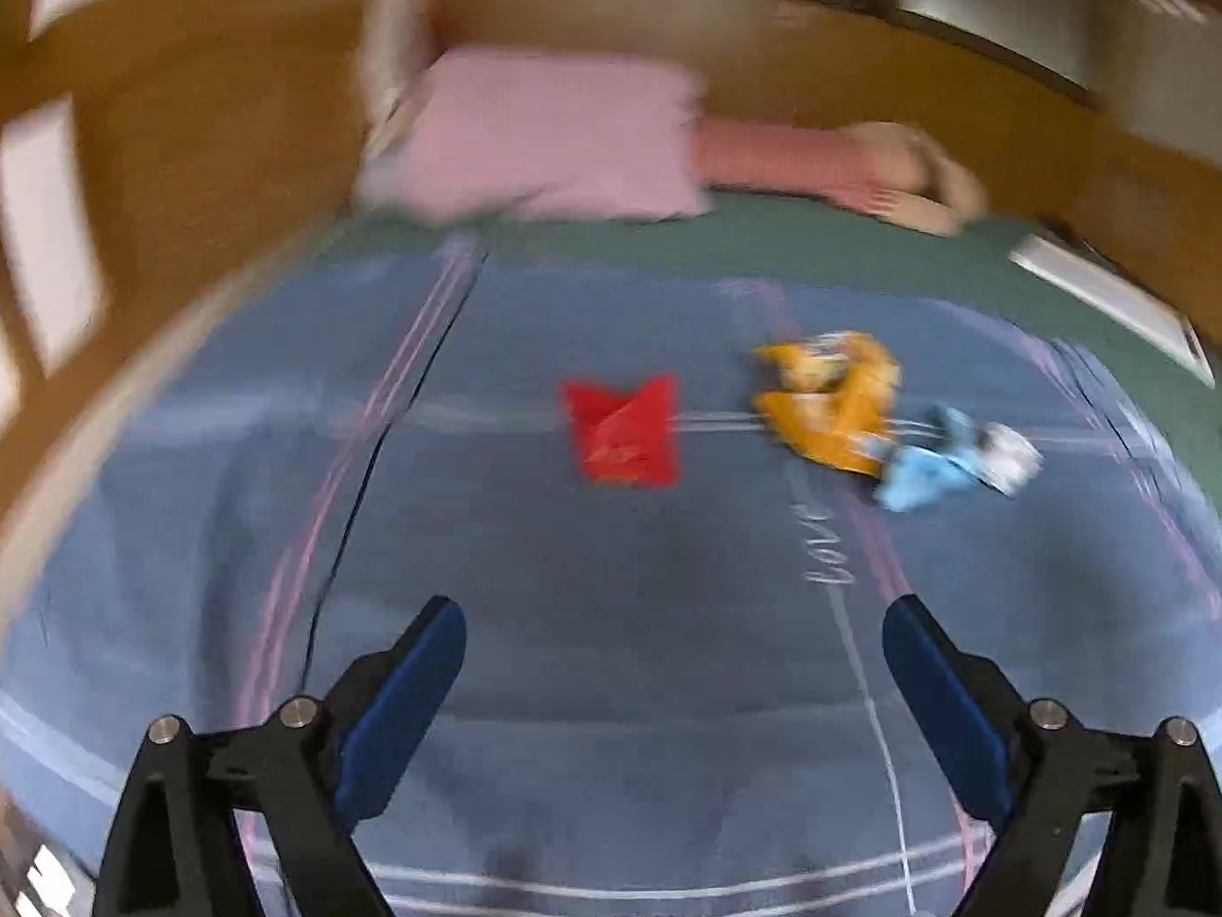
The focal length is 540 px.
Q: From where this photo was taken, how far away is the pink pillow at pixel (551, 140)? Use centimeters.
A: The depth of the pink pillow at pixel (551, 140) is 72 centimeters.
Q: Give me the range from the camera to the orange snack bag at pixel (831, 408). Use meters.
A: From where the picture was taken, the orange snack bag at pixel (831, 408) is about 0.34 meters away.
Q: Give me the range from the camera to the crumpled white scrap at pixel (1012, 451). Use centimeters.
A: The depth of the crumpled white scrap at pixel (1012, 451) is 35 centimeters.
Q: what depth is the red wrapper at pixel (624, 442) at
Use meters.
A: The distance from the camera to the red wrapper at pixel (624, 442) is 0.32 meters.
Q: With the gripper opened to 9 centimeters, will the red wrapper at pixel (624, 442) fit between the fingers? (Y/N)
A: Y
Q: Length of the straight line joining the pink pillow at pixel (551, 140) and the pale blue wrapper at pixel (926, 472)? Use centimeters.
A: distance from the pink pillow at pixel (551, 140) to the pale blue wrapper at pixel (926, 472) is roughly 72 centimeters
